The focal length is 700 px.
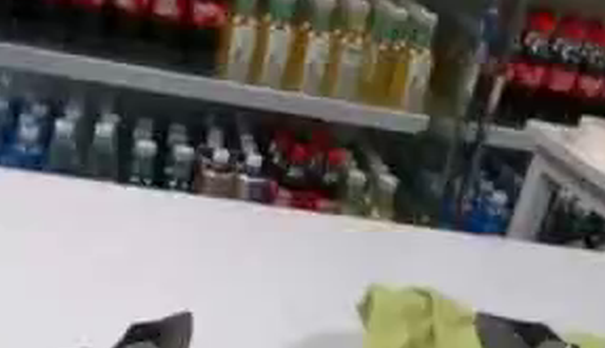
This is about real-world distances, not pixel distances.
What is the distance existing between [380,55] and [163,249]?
942mm

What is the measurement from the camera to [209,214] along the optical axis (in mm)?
598

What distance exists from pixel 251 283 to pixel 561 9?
143.9 centimetres

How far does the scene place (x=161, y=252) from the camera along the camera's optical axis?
516 millimetres

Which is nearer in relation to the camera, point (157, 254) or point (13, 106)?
point (157, 254)

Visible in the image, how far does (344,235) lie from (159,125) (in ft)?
3.026

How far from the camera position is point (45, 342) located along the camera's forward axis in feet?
1.278

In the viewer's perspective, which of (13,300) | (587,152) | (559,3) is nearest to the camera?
(13,300)

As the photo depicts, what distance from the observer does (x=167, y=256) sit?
0.515m

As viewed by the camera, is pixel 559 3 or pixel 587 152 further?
pixel 559 3

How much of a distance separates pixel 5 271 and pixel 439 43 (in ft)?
3.673

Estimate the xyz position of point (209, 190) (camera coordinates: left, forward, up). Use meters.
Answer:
(0.183, 1.377, -0.032)

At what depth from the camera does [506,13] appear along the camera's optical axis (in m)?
1.262

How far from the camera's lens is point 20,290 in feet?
1.418

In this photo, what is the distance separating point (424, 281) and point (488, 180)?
3.514 ft

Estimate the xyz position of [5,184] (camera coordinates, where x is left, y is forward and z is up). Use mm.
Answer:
(241, 563, -8)

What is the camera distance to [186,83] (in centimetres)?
127.5

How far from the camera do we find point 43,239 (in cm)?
49.3

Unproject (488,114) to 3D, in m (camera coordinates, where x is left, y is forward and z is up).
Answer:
(-0.358, 1.343, 0.115)

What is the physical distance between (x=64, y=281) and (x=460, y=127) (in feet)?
3.339

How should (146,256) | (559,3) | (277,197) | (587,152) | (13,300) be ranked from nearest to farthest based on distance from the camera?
(13,300) → (146,256) → (587,152) → (277,197) → (559,3)

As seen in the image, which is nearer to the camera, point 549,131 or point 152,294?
point 152,294

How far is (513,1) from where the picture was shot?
1255 mm
